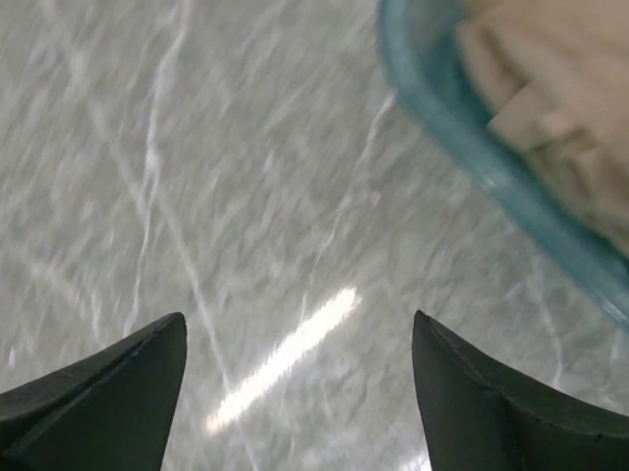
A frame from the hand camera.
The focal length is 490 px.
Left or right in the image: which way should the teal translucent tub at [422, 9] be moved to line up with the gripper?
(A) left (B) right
(A)
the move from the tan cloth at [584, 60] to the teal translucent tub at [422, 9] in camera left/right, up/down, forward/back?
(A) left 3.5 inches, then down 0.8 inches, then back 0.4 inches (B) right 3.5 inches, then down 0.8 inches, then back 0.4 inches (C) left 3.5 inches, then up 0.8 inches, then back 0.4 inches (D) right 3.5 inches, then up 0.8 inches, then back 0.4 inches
(C)
